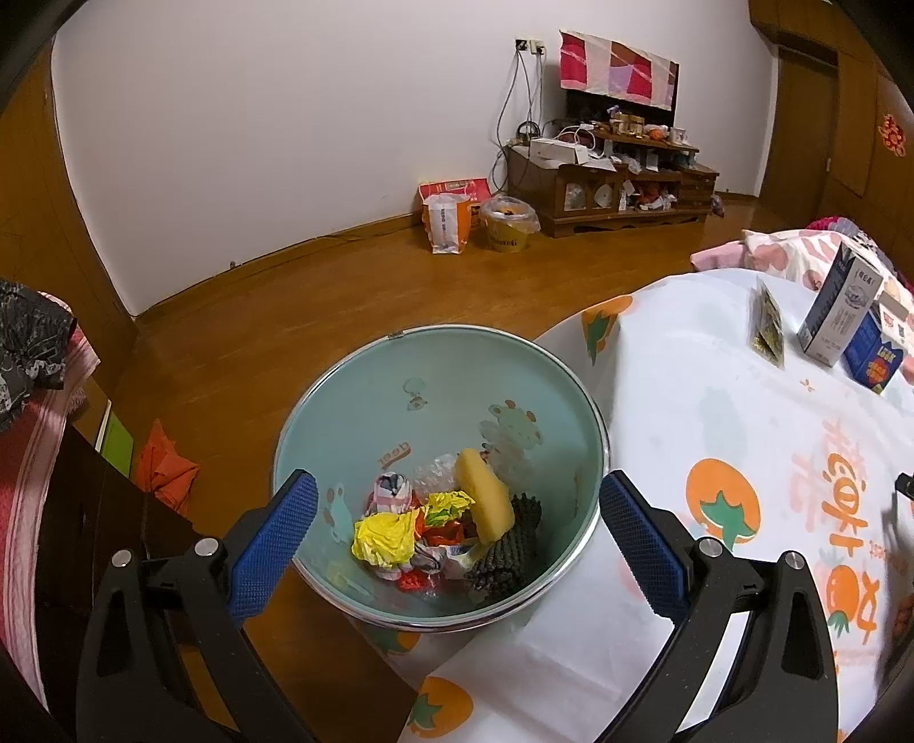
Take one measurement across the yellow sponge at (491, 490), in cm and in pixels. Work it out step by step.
True size ≈ 3.2 cm
Edges: (471, 499), (505, 485)
Apparent size = √((505 − 471)² + (499 − 485)²) = 37 px
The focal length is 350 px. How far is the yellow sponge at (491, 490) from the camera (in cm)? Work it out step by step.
Distance from the camera = focal length × true size / apparent size = 350 × 3.2 / 37 = 30.3 cm
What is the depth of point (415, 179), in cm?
166.8
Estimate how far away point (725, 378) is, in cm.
21.9
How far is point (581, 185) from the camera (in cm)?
149.5
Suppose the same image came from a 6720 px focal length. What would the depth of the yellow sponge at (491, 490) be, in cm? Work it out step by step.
Distance from the camera = focal length × true size / apparent size = 6720 × 3.2 / 37 = 581.2 cm
